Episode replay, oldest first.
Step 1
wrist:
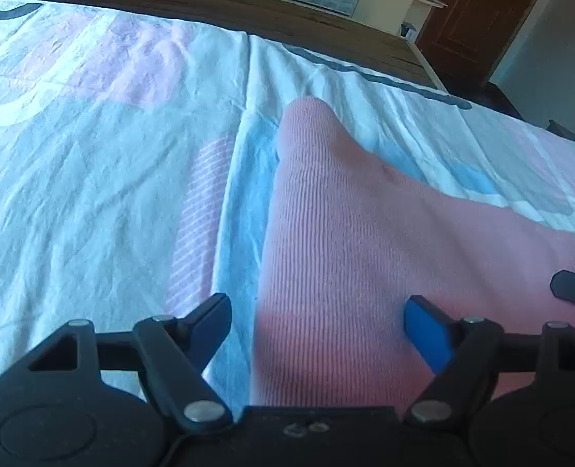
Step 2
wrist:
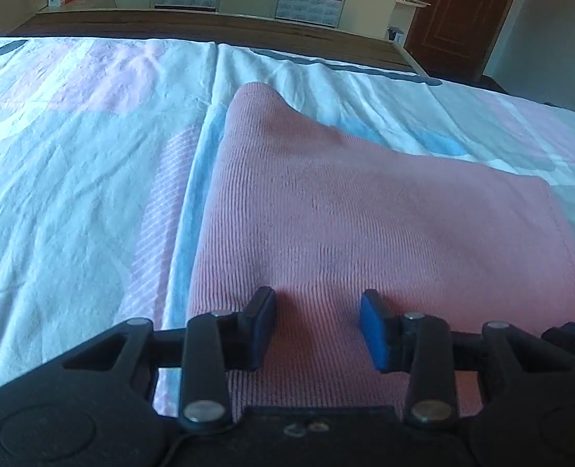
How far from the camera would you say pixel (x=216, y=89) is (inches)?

13.2 in

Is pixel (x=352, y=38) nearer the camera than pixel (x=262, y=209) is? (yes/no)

No

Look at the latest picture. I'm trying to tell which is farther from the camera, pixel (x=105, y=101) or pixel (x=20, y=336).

Pixel (x=105, y=101)

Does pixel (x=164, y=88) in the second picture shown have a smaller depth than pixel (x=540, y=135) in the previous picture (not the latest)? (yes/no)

Yes

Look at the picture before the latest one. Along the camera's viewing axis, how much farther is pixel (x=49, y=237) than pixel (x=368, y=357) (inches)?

1.8 in

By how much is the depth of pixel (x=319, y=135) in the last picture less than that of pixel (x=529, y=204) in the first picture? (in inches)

3.7 in

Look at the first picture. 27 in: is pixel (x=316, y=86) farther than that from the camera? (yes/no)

No

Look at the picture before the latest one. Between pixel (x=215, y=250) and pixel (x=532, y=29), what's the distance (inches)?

141.2 in

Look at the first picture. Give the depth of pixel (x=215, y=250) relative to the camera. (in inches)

8.0 in

